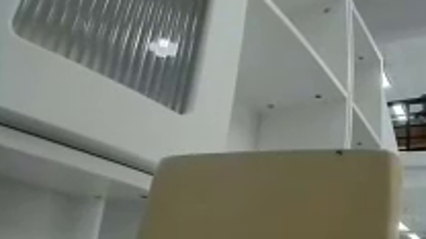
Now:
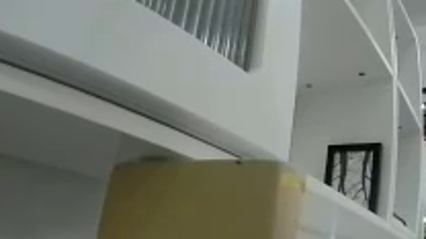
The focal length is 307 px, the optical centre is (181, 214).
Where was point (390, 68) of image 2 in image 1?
[344, 91]
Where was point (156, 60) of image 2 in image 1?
[101, 112]
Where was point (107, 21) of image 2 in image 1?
[62, 85]
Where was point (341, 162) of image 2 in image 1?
hidden
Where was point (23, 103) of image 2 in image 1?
[1, 147]
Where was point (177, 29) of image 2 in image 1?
[118, 85]
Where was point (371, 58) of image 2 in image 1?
[324, 82]
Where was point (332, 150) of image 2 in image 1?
hidden
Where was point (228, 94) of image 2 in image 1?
[163, 135]
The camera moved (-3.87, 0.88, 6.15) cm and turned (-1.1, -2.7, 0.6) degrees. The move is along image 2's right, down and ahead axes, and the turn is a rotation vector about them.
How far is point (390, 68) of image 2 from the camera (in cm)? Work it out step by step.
In image 1: (344, 91)
Lens distortion: too large to triangulate
Depth by eye ≈ 52.0 cm
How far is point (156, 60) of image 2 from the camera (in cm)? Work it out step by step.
In image 1: (101, 112)
Lens distortion: too large to triangulate
Depth by eye ≈ 17.6 cm
